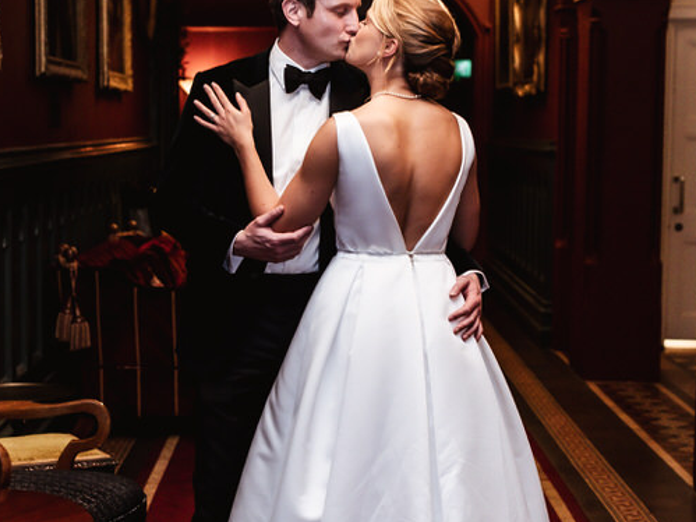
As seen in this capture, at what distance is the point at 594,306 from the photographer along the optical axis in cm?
793

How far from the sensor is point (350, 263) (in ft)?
10.2

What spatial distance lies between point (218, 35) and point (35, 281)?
9.32 metres

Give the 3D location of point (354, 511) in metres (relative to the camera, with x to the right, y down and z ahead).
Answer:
(0.01, 0.56, 2.92)

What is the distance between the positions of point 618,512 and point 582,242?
3.15m

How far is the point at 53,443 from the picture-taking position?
3.94 meters

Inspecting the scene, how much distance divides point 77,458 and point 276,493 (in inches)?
41.6

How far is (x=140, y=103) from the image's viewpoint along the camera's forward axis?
986cm

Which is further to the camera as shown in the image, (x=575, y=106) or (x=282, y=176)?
(x=575, y=106)

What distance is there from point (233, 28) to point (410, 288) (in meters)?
11.0

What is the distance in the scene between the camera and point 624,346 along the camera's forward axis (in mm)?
7935

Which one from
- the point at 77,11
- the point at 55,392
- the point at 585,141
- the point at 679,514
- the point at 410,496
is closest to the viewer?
the point at 410,496

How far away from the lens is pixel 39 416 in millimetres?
3667

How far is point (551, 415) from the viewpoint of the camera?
6930mm

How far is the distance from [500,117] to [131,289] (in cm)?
669

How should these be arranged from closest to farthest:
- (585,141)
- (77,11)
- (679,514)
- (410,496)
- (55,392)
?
1. (410,496)
2. (55,392)
3. (679,514)
4. (77,11)
5. (585,141)

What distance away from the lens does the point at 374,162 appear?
2.99 metres

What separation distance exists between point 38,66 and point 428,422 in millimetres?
3368

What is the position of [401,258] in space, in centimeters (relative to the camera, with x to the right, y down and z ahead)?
(12, -1, 309)

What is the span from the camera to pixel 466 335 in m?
3.08

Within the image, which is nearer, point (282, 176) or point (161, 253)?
point (282, 176)

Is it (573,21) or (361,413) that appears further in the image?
(573,21)

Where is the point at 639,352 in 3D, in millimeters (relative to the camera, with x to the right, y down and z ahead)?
(1749, 550, 7938)
